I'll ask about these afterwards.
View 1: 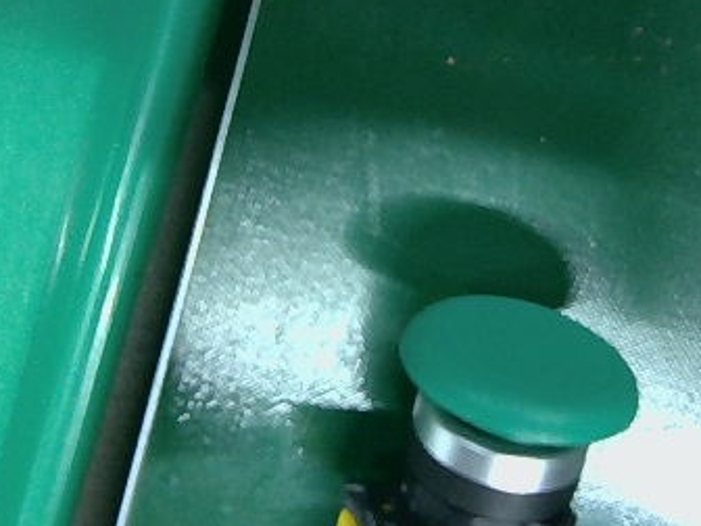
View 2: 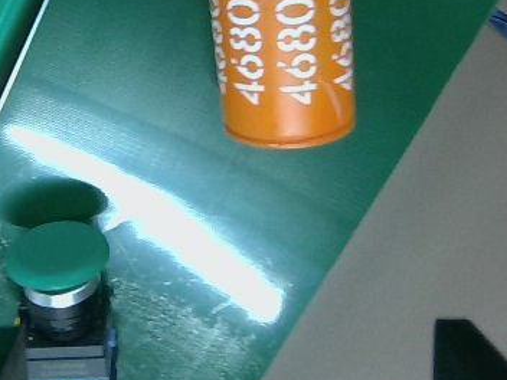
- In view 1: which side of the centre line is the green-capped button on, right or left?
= right
